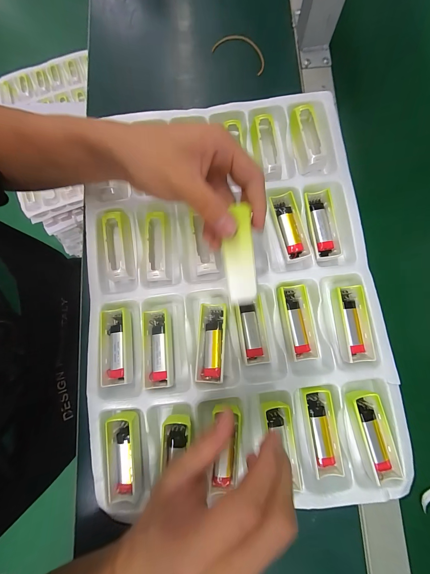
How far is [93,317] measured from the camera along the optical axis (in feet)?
0.92

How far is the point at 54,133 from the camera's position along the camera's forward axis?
0.21 meters

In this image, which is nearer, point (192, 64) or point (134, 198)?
point (134, 198)

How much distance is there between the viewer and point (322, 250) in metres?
0.28

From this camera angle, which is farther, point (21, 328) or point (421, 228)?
point (421, 228)

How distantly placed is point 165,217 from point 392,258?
99.5 cm

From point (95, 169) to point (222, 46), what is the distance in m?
0.29

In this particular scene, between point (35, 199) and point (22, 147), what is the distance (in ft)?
1.67

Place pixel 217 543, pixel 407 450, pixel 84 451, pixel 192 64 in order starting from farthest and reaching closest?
pixel 192 64 → pixel 84 451 → pixel 407 450 → pixel 217 543

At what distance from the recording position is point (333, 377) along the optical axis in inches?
10.06

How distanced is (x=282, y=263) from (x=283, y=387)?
14.1 centimetres

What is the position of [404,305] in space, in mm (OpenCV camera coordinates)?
(712, 70, 937)

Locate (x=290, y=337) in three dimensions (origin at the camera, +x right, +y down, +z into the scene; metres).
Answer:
(0.081, 0.054, 0.267)

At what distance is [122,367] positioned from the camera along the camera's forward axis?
0.26 m

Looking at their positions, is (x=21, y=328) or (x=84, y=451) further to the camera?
(x=84, y=451)

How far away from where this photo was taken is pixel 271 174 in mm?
296

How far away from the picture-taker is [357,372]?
25.8 centimetres

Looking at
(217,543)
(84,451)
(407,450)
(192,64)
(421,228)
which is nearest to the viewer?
(217,543)

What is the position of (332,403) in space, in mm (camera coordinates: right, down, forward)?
(119, 119, 254)

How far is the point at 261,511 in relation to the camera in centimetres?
14.0

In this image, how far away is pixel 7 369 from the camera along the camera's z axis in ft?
0.74

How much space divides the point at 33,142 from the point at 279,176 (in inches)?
9.81

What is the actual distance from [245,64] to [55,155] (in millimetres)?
326
